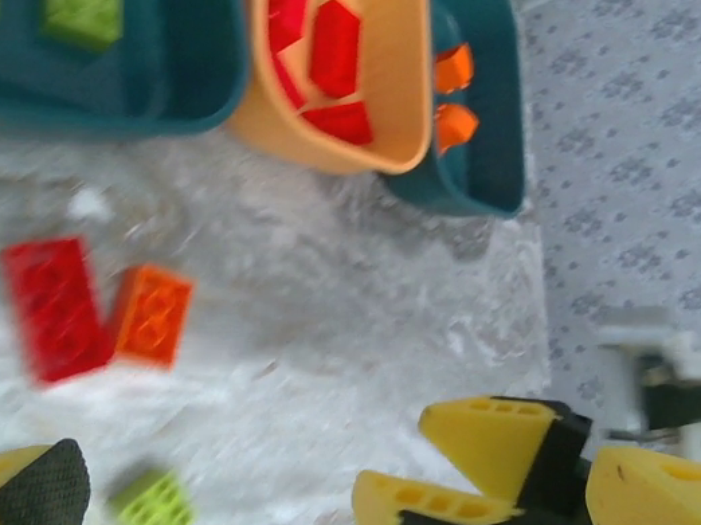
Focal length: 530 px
Question: Turn the image a quarter turn counterclockwise. Which of the lime green lego at x=152, y=510 or the studded orange brick at x=152, y=302 would then be further right?
Answer: The lime green lego

Question: If the photo were rotated 360 degrees, which side would the studded orange brick at x=152, y=302 end up on, left or right?
Answer: Left

